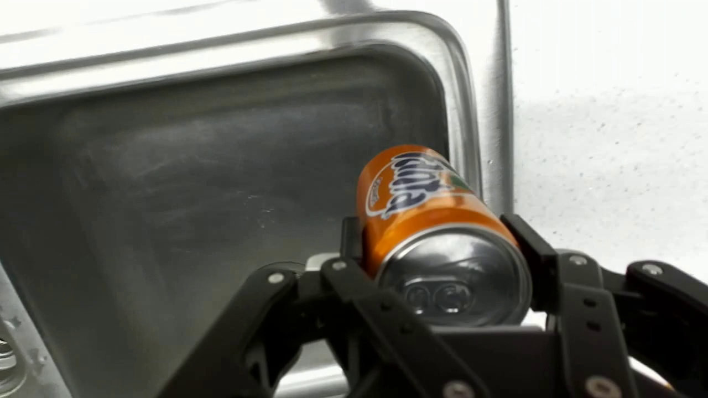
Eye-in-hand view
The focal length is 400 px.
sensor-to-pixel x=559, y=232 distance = 13.8 inches.
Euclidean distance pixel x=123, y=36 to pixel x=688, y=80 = 16.2 inches.
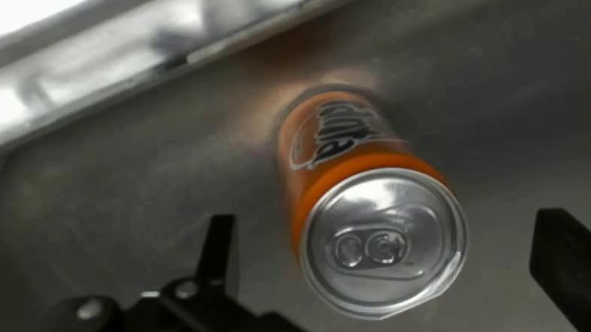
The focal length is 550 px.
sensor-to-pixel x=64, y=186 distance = 10.4 inches.
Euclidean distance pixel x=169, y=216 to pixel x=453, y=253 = 6.1 inches.
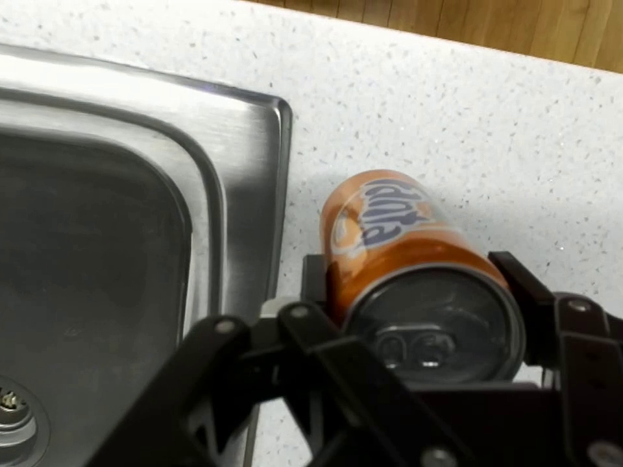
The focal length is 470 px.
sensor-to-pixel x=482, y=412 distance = 3.5 inches.
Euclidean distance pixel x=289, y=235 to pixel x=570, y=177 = 6.6 inches.
